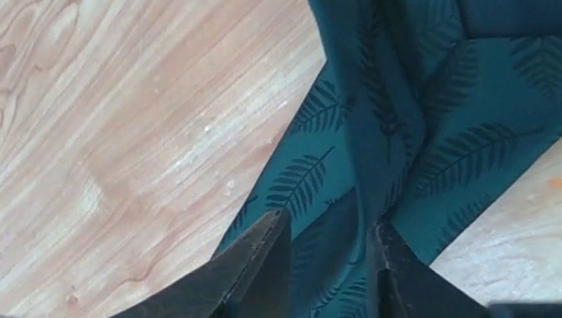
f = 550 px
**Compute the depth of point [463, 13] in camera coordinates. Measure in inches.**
Roughly 6.2 inches

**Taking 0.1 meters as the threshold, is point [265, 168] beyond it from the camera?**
Yes

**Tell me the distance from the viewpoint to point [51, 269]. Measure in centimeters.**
Roughly 30.8 centimeters

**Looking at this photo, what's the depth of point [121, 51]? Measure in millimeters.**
Roughly 243 millimeters

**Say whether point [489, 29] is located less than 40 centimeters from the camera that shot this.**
Yes

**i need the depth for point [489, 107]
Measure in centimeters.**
Roughly 15.7 centimeters

